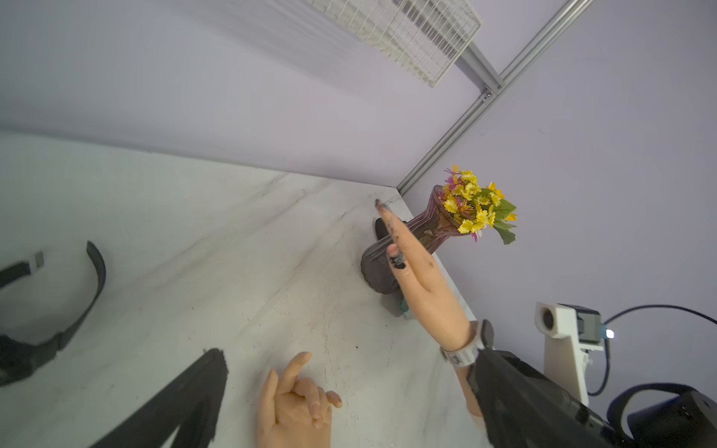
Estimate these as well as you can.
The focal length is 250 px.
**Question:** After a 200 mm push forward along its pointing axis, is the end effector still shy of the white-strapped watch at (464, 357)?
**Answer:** no

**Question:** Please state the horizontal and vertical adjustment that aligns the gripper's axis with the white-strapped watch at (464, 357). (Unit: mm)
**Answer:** Go 117 mm right and 150 mm down.

